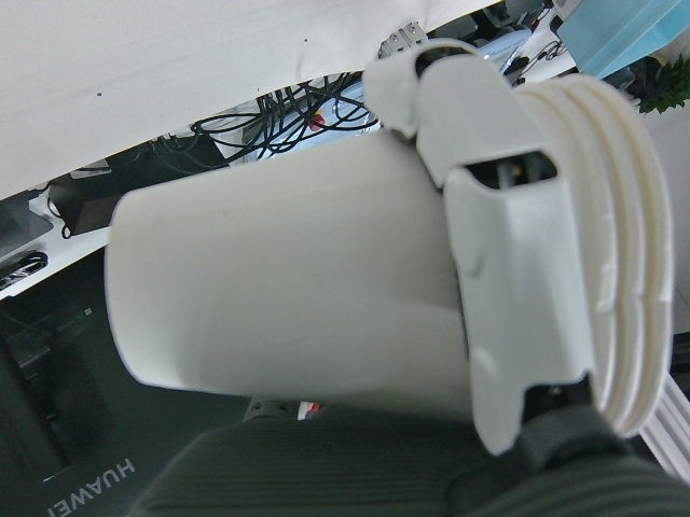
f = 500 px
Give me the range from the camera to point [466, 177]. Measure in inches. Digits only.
3.2
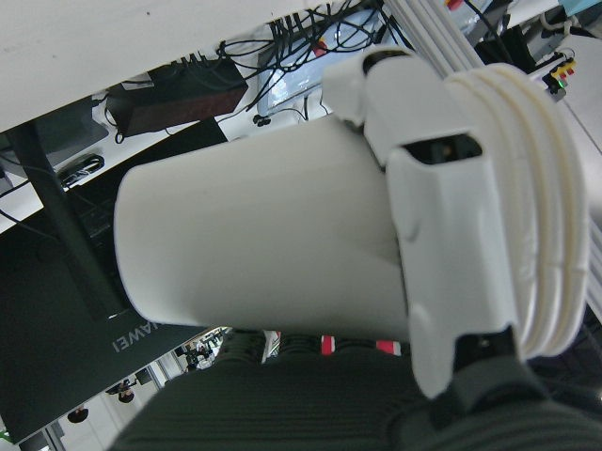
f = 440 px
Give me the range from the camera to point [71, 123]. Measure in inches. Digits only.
26.3
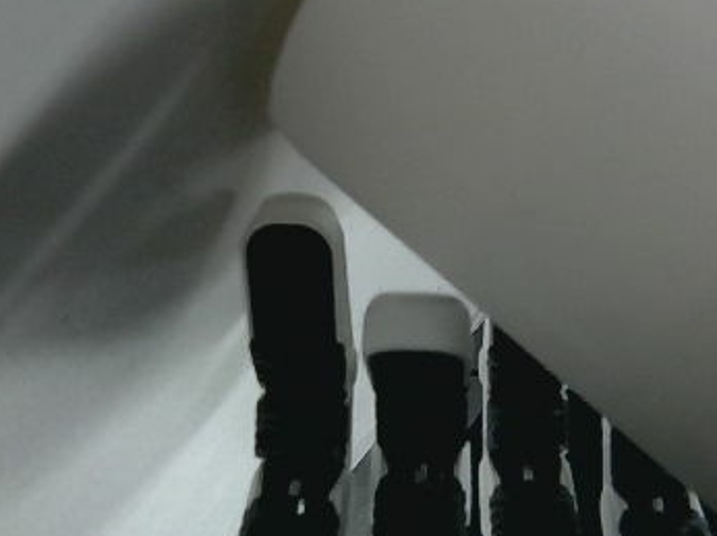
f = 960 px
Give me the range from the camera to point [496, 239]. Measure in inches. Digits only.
4.7
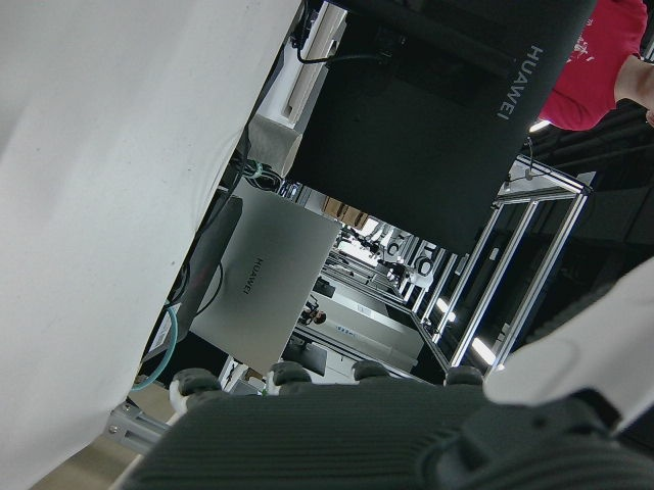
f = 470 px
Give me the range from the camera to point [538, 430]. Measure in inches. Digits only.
2.9
